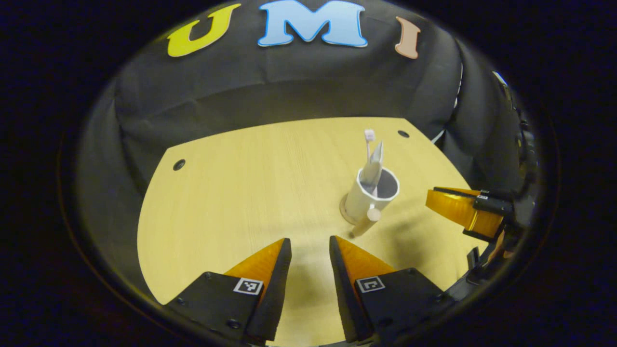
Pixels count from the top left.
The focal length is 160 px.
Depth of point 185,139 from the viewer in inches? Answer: 21.4 inches
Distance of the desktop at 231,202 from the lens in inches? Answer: 14.4 inches
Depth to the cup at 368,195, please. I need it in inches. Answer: 9.9 inches
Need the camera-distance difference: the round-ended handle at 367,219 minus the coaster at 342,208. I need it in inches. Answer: -5.3 inches
